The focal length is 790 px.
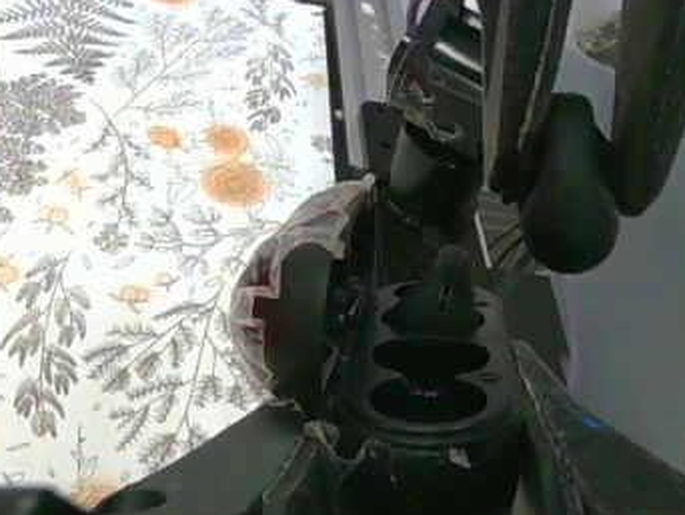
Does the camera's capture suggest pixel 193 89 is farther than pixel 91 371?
Yes

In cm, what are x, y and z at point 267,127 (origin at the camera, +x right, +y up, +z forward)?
(-4.9, 8.8, 54.2)

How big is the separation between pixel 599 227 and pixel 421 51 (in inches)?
13.14

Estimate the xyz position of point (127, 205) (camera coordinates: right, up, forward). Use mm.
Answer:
(-122, 30, 467)

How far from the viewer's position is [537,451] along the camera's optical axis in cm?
9.0

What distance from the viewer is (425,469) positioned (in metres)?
0.088

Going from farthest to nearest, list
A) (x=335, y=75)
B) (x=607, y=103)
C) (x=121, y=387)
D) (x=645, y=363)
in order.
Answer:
(x=607, y=103), (x=335, y=75), (x=645, y=363), (x=121, y=387)

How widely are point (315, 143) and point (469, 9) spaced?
17.1cm

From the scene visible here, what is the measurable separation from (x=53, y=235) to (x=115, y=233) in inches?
1.23

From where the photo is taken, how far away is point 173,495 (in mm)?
77

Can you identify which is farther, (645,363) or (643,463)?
(645,363)

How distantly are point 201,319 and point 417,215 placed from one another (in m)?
0.150

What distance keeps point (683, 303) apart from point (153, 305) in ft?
1.147

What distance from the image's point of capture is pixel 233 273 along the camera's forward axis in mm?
450

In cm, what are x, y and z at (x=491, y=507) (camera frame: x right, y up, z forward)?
(1.7, -2.8, 8.8)

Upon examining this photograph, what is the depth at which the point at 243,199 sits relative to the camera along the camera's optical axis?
0.491 m

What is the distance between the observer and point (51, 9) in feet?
1.886

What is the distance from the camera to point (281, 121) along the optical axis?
0.551m

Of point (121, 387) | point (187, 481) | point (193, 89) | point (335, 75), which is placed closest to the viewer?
point (187, 481)

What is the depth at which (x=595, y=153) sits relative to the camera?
100mm

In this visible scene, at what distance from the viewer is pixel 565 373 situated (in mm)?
455

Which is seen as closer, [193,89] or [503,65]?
[503,65]

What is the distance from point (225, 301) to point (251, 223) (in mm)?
62
